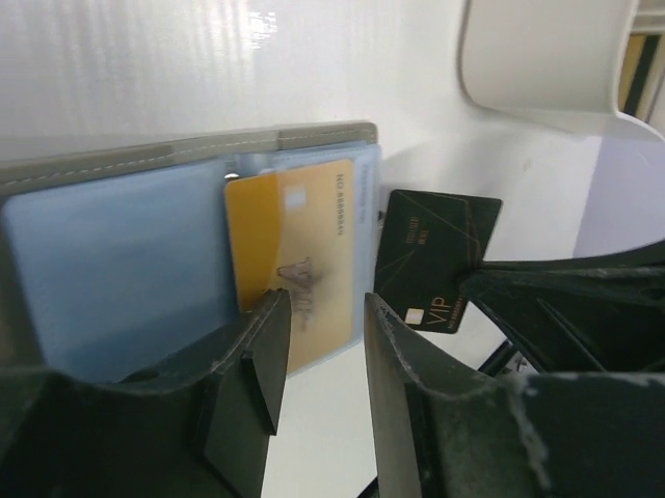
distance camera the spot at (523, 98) 8.4 inches
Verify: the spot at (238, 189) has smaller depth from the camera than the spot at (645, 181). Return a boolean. True
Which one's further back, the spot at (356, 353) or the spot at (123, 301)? The spot at (356, 353)
